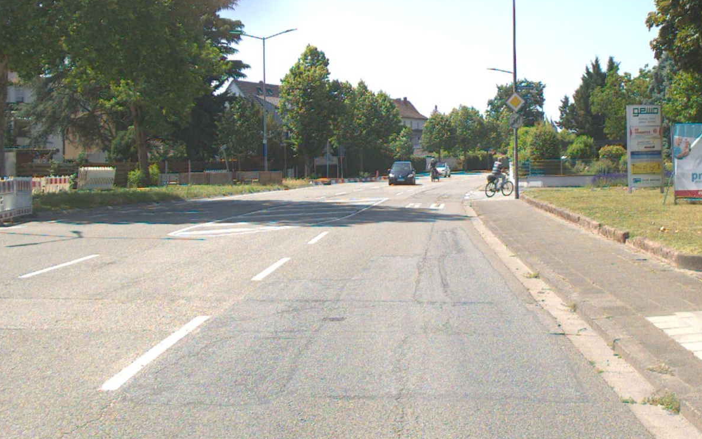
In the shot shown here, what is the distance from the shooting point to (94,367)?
23.9ft

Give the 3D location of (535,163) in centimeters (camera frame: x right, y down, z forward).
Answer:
(1073, -307, 5527)

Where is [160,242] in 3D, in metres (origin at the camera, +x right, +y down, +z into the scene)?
(-3.57, 0.41, 18.39)

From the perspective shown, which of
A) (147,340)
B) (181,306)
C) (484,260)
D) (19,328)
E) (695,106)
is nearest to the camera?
(147,340)

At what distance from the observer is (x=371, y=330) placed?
9003mm

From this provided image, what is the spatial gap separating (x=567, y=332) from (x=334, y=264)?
6.27 metres

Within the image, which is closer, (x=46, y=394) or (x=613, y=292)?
(x=46, y=394)

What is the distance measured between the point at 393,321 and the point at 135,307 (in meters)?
2.85

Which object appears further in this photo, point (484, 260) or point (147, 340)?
point (484, 260)

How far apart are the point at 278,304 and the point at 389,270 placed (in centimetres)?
350

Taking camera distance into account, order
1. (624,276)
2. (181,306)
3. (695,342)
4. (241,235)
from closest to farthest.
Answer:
1. (695,342)
2. (181,306)
3. (624,276)
4. (241,235)

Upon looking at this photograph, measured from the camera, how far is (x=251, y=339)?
841 centimetres

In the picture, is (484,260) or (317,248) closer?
(484,260)

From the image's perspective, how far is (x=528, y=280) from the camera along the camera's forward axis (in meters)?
12.7

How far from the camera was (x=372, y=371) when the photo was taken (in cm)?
712

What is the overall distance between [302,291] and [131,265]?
13.0 feet

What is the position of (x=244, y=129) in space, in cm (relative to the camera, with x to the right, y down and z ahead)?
(-798, -647, 7251)

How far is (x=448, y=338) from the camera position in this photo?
8383mm

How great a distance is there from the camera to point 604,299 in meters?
10.2

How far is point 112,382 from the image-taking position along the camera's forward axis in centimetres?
678

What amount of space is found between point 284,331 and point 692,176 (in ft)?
56.5

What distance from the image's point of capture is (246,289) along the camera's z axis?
11.7 m

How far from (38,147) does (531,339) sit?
238ft
